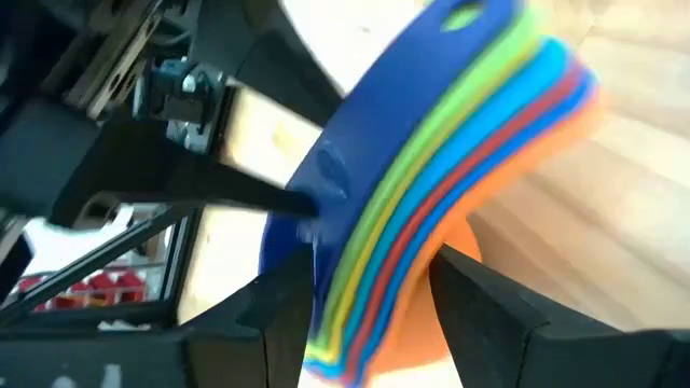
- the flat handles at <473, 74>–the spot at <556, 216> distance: 7.3 cm
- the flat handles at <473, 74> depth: 7.7 cm
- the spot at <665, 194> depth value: 10.0 cm
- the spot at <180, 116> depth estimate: 41.1 cm
